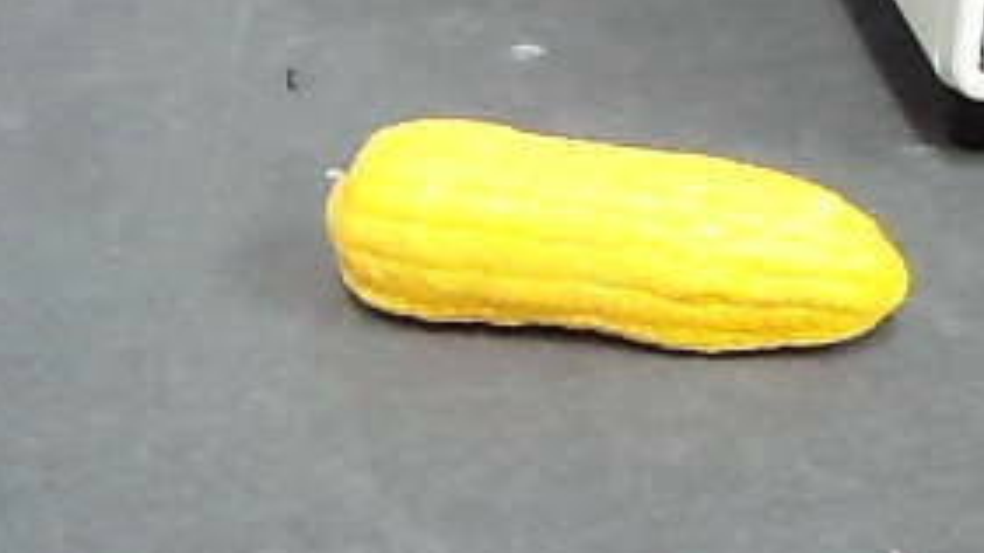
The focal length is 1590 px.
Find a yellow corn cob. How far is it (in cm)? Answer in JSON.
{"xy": [488, 222], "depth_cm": 35.6}
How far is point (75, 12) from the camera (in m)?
0.553
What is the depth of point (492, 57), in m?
0.512
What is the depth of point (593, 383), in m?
0.359
